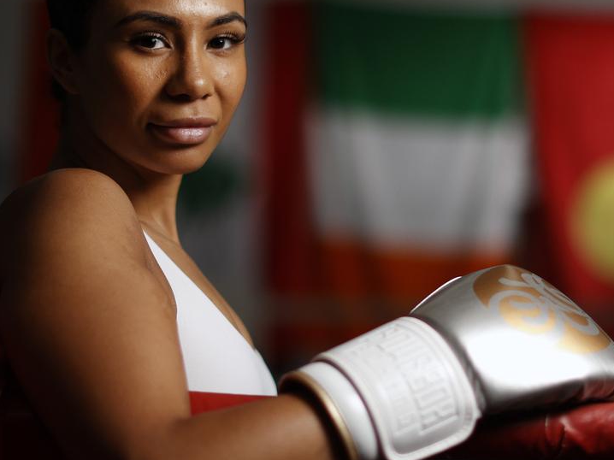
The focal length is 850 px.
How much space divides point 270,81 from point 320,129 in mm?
334

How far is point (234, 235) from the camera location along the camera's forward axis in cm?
410

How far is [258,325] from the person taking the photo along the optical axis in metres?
4.14

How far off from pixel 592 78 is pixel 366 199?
1256 mm

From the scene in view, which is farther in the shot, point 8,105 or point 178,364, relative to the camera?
point 8,105

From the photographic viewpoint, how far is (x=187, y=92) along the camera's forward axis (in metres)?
0.82

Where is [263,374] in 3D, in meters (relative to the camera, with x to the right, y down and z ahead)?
(-0.05, 0.15, 0.88)

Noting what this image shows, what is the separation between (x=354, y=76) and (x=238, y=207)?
0.84 metres

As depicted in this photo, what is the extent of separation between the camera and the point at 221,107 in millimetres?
871

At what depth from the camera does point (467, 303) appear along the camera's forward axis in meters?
0.69

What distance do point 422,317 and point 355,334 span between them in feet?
11.0

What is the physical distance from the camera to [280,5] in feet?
13.6

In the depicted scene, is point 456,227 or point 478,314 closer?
point 478,314

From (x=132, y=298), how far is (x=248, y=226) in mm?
3502

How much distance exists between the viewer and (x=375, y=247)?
162 inches

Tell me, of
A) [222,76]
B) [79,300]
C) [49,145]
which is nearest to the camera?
[79,300]

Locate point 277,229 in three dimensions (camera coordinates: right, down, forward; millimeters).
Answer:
(-144, -2, 4109)

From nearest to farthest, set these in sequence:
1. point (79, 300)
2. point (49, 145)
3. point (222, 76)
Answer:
point (79, 300)
point (222, 76)
point (49, 145)

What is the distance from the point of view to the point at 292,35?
4107 mm

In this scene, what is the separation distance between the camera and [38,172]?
409cm

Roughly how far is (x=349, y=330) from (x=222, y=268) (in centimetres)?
68

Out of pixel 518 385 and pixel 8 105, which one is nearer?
pixel 518 385

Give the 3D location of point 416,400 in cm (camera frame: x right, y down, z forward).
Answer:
(8, 12, 61)
